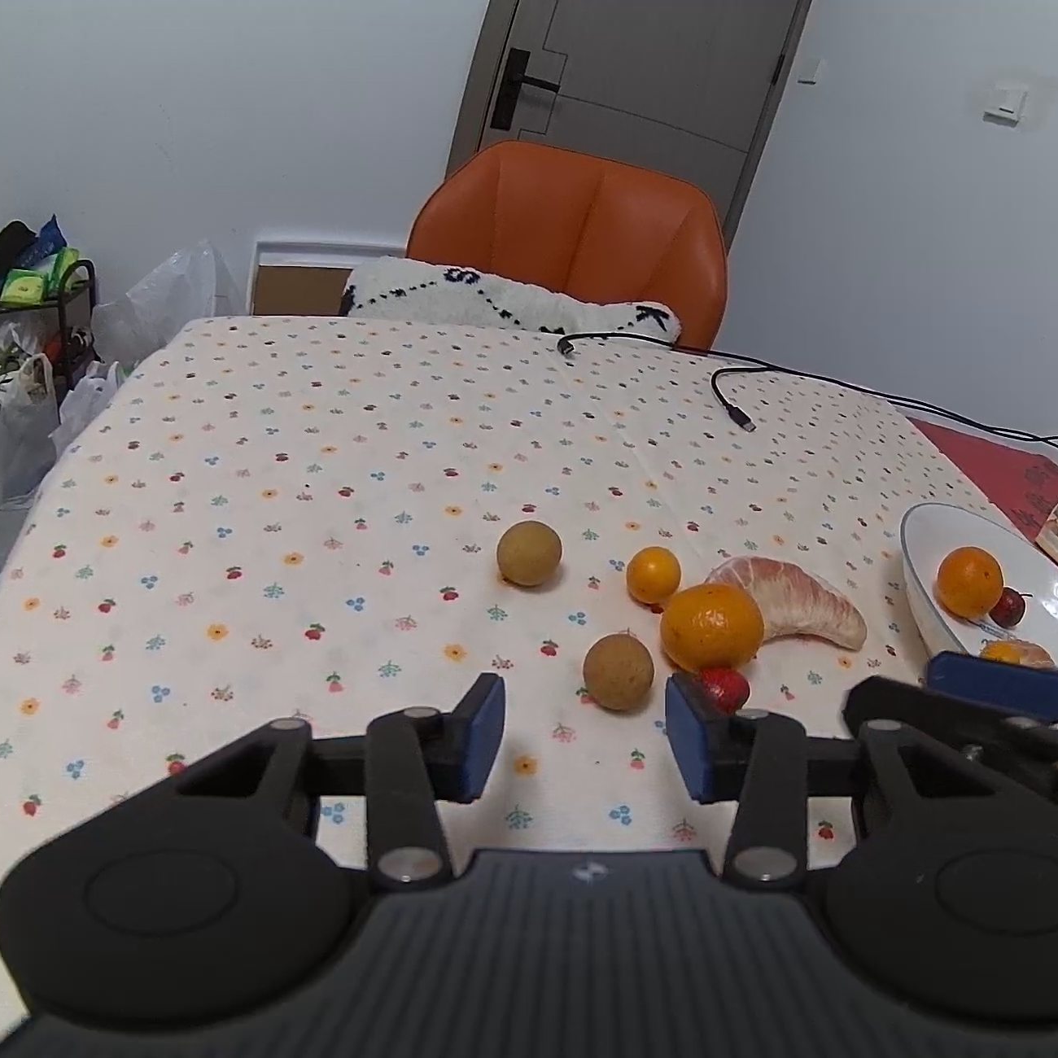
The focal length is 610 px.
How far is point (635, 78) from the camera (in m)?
1.29
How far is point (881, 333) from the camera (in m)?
1.19
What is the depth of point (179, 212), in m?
1.15
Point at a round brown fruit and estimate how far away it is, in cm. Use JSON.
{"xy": [618, 662], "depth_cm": 20.7}
